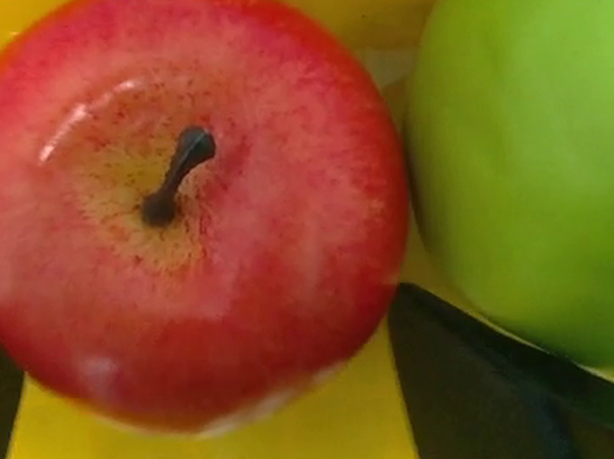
Should a planner that only sees the left half of the picture be able to grasp the lime green fruit at x=580, y=102?
=> no
Suppose a light puff of air blows the bright red fruit at x=182, y=314 slightly toward the camera's right. Do the bright red fruit at x=182, y=314 and the lime green fruit at x=580, y=102 end up closer together or further apart?
=> closer together
A crop window starts centred on the image; to move it farther from the bright red fruit at x=182, y=314, should it slide left or right?
=> right
